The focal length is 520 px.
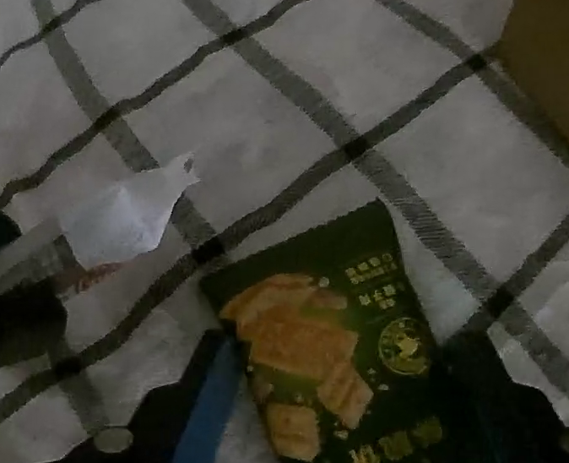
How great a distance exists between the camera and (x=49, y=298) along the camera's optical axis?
10.5 cm

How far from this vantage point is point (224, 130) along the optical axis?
153 mm

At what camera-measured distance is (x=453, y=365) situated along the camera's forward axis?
0.109 m

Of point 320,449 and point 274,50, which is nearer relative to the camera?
point 320,449

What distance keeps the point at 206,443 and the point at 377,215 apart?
0.072 metres

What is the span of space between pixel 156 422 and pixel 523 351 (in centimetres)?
9.2

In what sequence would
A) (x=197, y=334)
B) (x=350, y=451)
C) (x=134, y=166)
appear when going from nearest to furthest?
(x=350, y=451) → (x=197, y=334) → (x=134, y=166)

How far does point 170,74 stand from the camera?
163 mm

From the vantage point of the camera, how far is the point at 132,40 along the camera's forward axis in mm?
171

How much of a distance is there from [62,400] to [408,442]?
0.089m

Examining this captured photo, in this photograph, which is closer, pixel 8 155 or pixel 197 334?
pixel 197 334

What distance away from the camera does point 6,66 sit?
0.568 feet

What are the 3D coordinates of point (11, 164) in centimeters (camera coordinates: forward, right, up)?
(15.5, -9.1, 2.1)

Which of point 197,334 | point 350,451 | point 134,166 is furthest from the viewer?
point 134,166

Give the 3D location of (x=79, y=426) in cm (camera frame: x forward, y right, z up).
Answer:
(12.4, -5.5, -5.1)

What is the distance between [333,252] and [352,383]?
0.033 m

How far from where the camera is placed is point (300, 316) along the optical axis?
121 millimetres

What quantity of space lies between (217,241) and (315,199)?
0.029 m

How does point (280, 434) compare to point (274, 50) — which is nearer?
point (280, 434)

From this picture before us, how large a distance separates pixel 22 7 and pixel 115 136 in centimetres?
9.2

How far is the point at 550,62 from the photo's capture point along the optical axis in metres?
0.128

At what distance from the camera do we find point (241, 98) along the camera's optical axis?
0.515 ft

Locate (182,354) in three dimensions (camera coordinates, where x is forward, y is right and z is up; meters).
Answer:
(0.129, -0.026, -0.031)
